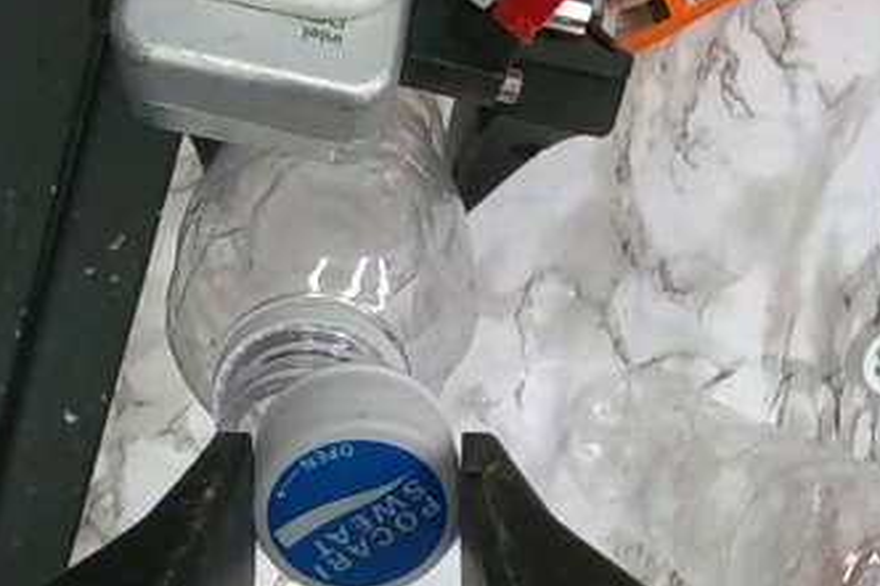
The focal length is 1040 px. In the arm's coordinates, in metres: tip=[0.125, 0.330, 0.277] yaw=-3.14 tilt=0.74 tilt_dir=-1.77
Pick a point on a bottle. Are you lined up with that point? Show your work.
Bottle: at (324, 274)
Going straight down, the gripper lands at: (362, 456)
Error right in the image ≈ -0.001 m
Error up in the image ≈ 0.023 m
Image right, in the arm's axes = (cos(yaw), sin(yaw)) = (cos(-3.14), sin(-3.14)) = (-1.000, -0.002)
Image up, in the arm's axes = (-sin(yaw), cos(yaw)) = (0.002, -1.000)
Move = error right × image right + error up × image up = -0.001 × (-1.000, -0.002) + 0.023 × (0.002, -1.000) = (0.001, -0.023) m
Target = tip + move = (0.125, 0.330) + (0.001, -0.023) = (0.126, 0.307) m
Distance to move = √(0.001² + (-0.023)²) = 0.023 m
Lined up (within 0.02 m)? 0.023 ≥ 0.02, so no
